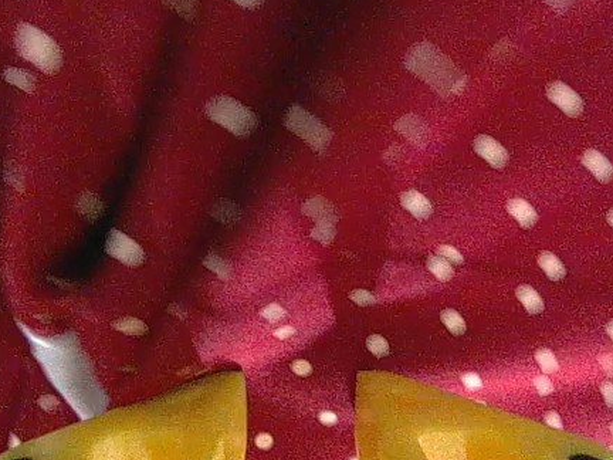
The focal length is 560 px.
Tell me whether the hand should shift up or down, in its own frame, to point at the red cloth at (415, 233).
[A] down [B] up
B
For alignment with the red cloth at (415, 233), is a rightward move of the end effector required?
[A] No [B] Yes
B
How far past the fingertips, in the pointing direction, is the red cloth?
1.1 cm.
